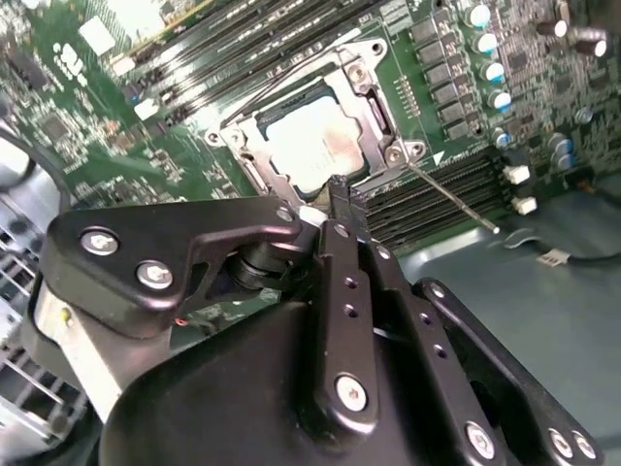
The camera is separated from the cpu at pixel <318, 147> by 7.8 inches.
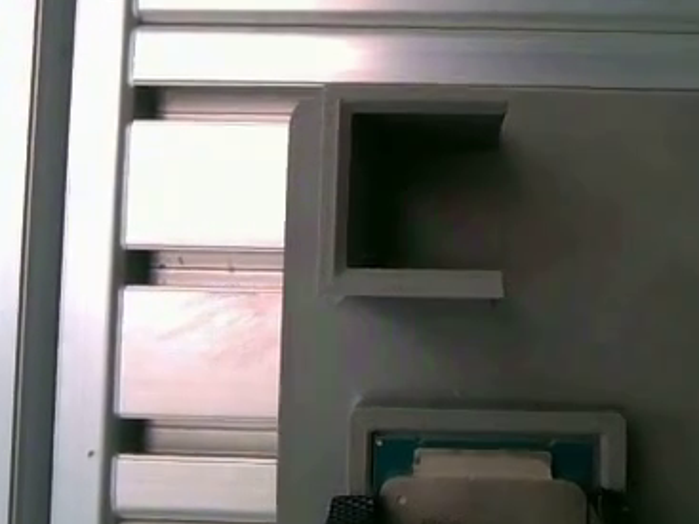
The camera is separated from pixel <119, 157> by 7.5 inches.
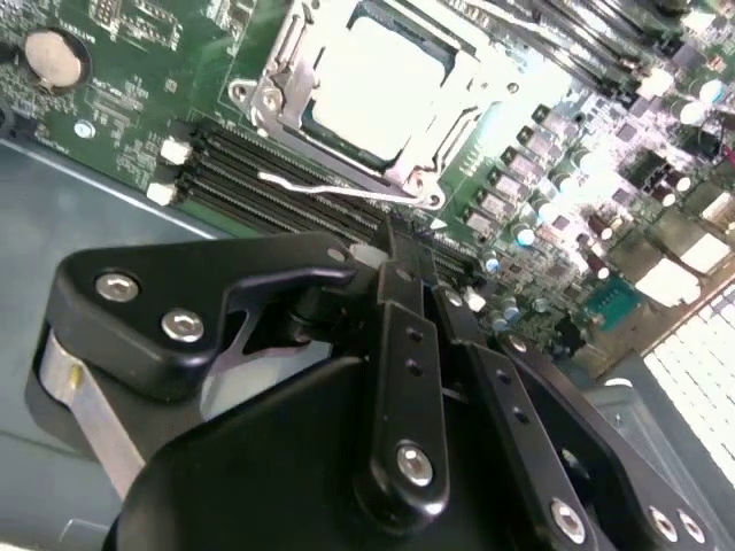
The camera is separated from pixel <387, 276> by 4.5 inches.
